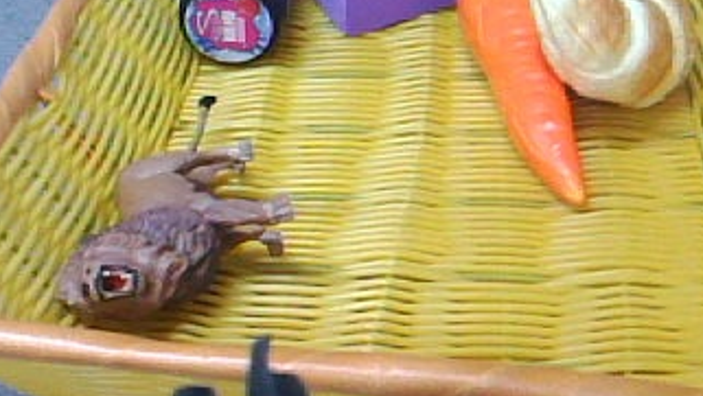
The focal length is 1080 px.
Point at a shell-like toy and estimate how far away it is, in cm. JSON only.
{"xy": [609, 9], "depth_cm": 40.7}
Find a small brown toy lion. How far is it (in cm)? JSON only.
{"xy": [152, 261], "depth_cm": 33.7}
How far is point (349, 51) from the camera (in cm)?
50.5
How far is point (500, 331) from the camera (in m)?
0.353
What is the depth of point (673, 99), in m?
0.452
